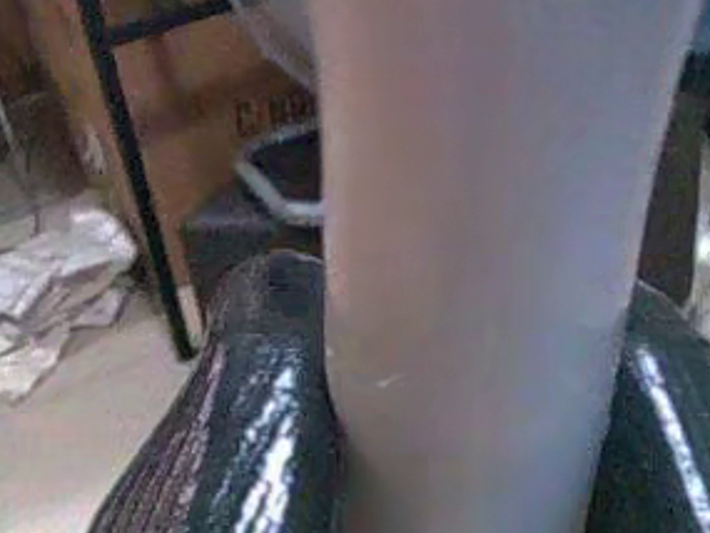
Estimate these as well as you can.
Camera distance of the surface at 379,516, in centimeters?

7.3 centimeters.

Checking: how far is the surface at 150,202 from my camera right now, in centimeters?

120.2 centimeters.

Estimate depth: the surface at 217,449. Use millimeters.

63 millimeters.

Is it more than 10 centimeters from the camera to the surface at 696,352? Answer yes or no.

No.

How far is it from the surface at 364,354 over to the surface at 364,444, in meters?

0.008 meters.

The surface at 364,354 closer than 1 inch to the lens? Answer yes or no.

No.

